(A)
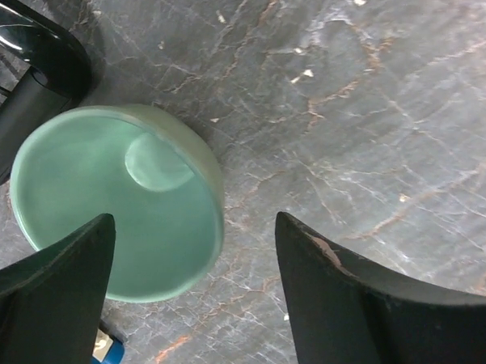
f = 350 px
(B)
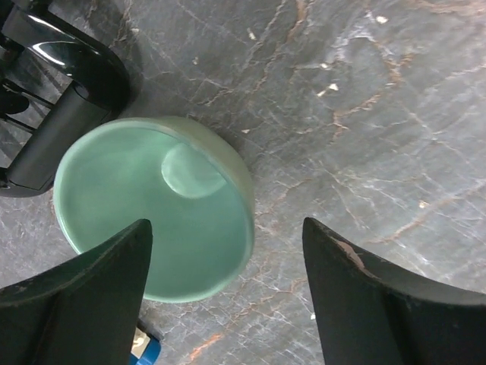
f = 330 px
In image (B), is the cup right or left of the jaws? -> left
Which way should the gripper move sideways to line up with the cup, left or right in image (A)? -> left
